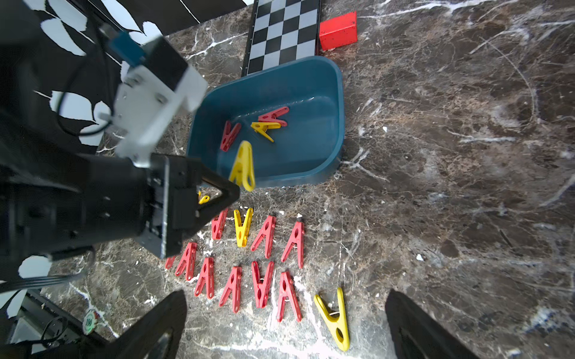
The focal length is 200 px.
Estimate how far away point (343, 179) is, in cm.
28.4
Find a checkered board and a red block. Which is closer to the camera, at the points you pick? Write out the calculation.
Checkered board: pixel (285, 30), depth: about 36.7 cm
Red block: pixel (338, 30), depth: about 32.3 cm
Depths: 32.3 < 36.7
Answer: red block
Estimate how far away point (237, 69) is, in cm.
43.7
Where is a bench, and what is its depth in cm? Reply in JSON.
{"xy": [435, 186], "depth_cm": 23.9}
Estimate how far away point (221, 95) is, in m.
0.348
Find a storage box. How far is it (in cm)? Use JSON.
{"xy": [308, 149], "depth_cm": 31.4}
